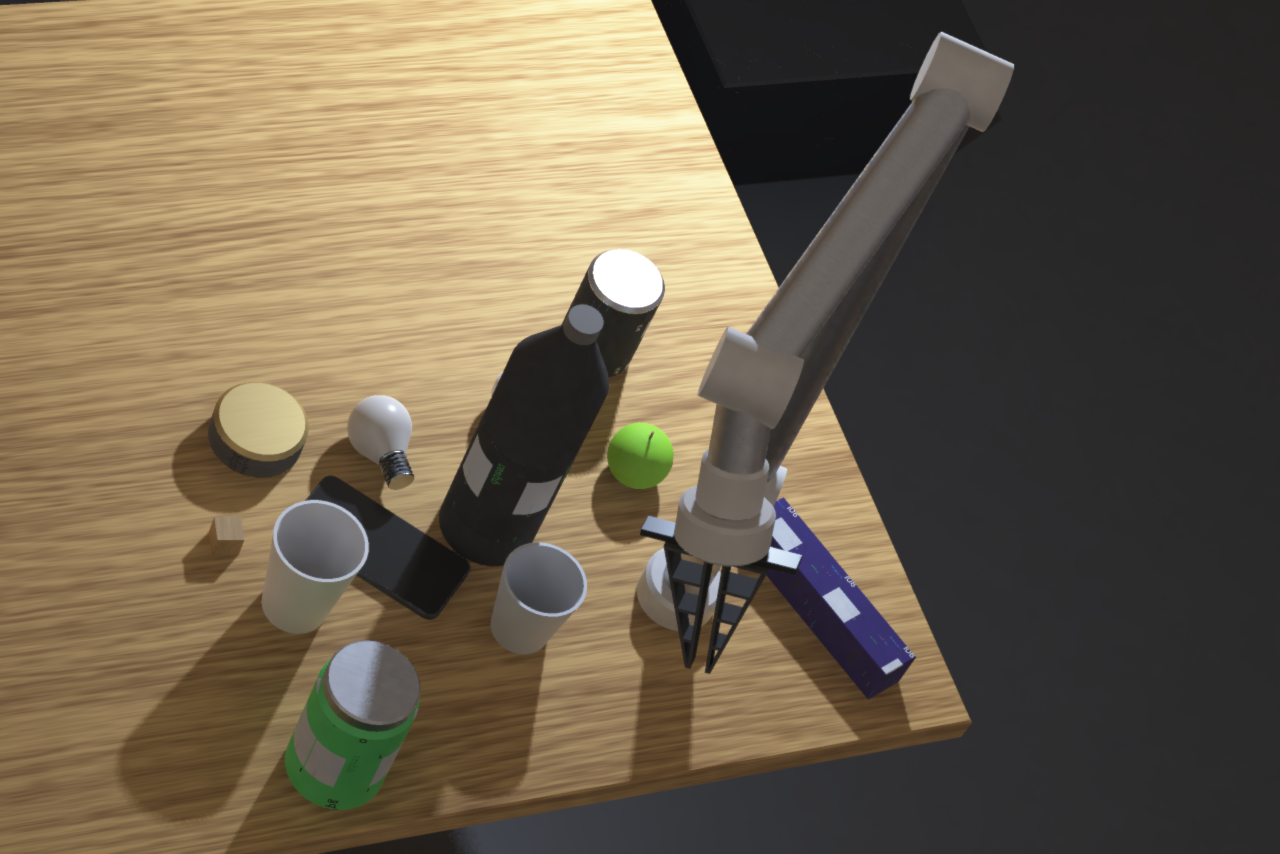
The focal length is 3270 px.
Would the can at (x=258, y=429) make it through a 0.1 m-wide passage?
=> yes
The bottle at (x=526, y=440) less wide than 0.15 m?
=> yes
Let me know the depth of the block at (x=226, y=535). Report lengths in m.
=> I'd estimate 2.8 m.
